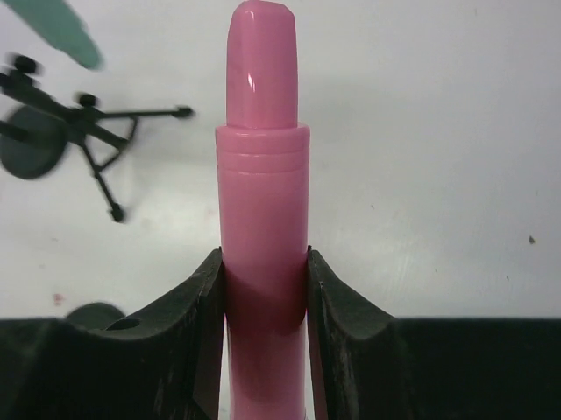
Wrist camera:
Find the depth of the spot at <372, 269>. Answer in inches. Roughly is fine.
Around 14 in
Looking at this photo, is the spot at <511, 152> farther from the camera than the microphone located at <264, 167>? Return a boolean.
True
How far back from the lens is the spot at <26, 217>, in inches? Roughly is fine.
Around 18 in
camera to the spot at <27, 244> distance pls
Answer in inches. Roughly is fine.
Around 18 in
Give me the range from the camera to the spot at <3, 298>. Answer in inches. Roughly is fine.
Around 17 in
Depth to the spot at <170, 296>, please. Answer in inches. Roughly is fine.
Around 4 in
Find the depth of the spot at <39, 153>. Answer in inches. Roughly is fine.
Around 18 in
